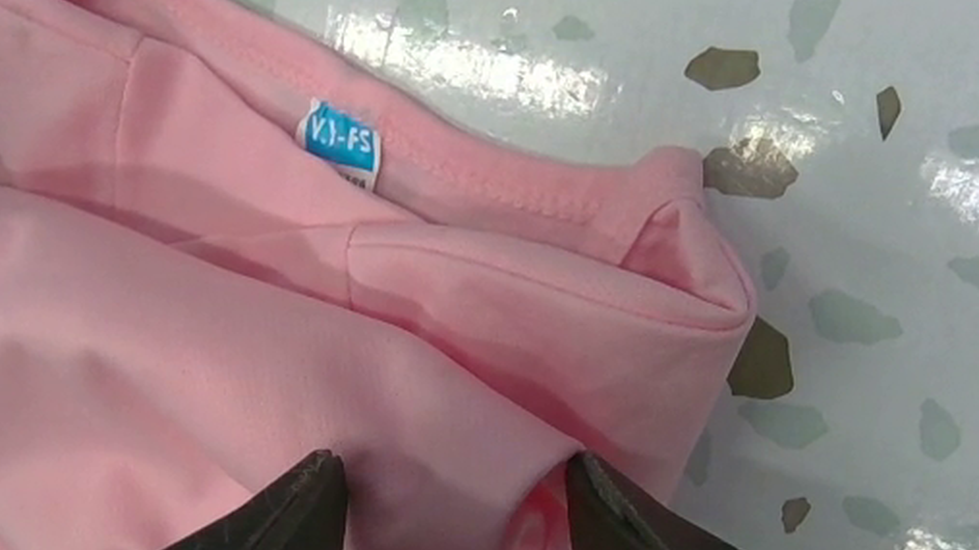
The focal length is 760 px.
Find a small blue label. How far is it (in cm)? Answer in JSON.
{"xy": [342, 141], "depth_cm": 18.9}
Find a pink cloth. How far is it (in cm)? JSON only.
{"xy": [138, 330], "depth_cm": 16.8}
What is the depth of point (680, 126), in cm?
15.7
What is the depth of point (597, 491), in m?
0.122
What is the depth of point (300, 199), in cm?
18.9
